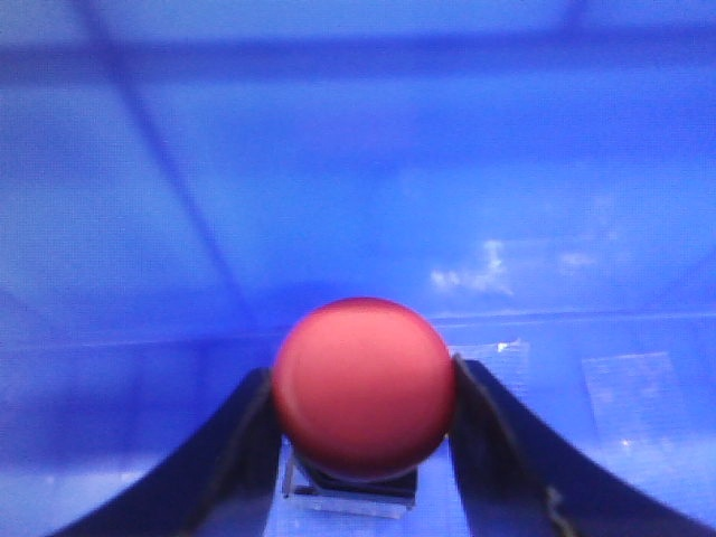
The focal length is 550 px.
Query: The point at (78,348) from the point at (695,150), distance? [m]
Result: 0.194 m.
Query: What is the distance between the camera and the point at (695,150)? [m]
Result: 0.120 m.
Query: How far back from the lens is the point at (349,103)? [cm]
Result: 10.2 cm.
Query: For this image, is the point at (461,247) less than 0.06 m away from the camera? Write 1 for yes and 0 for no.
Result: 0
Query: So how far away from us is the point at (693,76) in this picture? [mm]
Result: 101 mm.
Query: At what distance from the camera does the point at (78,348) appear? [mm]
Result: 195 mm.
